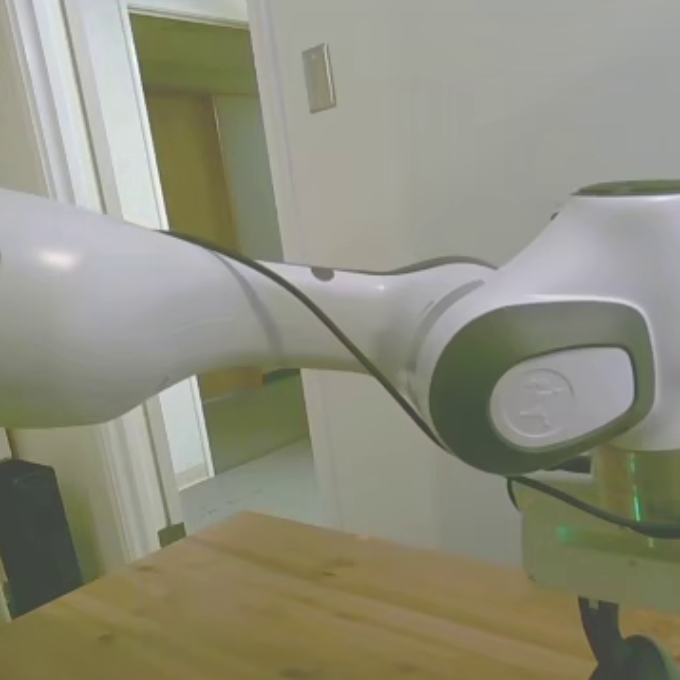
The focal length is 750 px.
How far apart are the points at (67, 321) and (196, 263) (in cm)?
9.7
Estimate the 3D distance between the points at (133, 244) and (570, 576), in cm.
33.3
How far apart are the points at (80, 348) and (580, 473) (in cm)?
30.3
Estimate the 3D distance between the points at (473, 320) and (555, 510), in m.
0.173
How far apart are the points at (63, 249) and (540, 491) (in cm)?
31.1
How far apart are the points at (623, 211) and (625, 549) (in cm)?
20.6
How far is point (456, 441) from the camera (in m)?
0.362
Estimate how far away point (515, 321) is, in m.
0.341
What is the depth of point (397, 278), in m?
0.457
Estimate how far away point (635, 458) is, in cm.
39.2
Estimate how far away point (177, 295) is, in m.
0.362
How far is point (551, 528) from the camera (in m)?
0.477
